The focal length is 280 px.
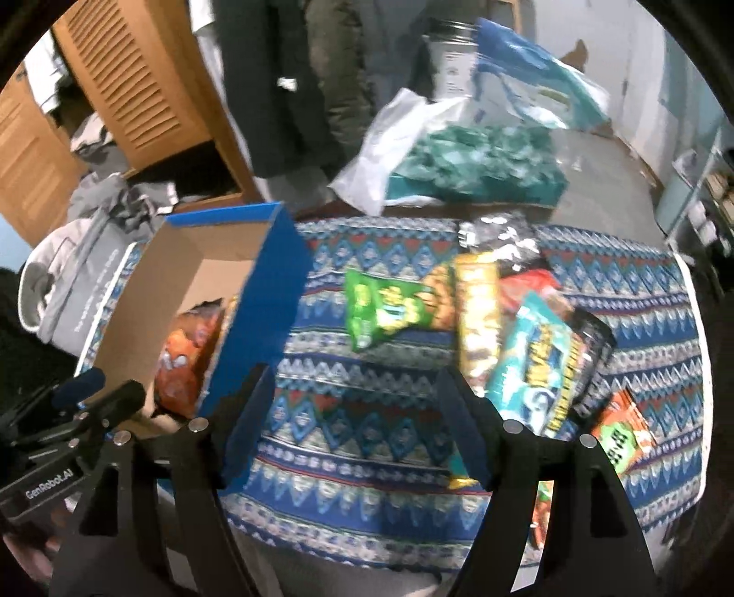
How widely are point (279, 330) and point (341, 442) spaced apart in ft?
0.441

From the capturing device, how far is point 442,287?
26.9 centimetres

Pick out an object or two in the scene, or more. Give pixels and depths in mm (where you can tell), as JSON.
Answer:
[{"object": "blue pouch", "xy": [527, 72]}, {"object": "green bag", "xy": [380, 308], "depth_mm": 259}, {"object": "box", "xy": [271, 293], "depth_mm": 275}, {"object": "gold packet", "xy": [477, 317], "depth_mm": 237}, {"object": "teal bag", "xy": [532, 368], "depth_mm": 189}, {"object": "orange-green packet", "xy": [623, 436]}]

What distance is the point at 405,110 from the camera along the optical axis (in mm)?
409

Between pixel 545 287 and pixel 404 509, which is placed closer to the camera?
pixel 404 509

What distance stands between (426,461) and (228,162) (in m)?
0.796

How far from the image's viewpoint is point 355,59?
1.104 feet

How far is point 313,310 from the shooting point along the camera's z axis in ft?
1.059

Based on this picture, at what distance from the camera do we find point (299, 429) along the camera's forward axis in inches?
9.92

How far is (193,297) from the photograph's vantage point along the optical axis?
392 mm

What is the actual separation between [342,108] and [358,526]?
573 mm

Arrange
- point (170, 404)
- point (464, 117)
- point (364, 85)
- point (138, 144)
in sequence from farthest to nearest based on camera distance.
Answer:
point (138, 144) > point (464, 117) > point (364, 85) > point (170, 404)

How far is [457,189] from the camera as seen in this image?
369 millimetres

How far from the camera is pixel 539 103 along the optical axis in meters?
0.279

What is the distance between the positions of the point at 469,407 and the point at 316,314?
0.815 feet

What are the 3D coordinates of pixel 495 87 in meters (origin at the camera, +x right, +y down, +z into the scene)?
(0.218, -0.325, 0.310)

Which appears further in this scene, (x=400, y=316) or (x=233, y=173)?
(x=233, y=173)

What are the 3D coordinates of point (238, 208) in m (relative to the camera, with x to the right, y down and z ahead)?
(-0.134, -0.101, 0.296)
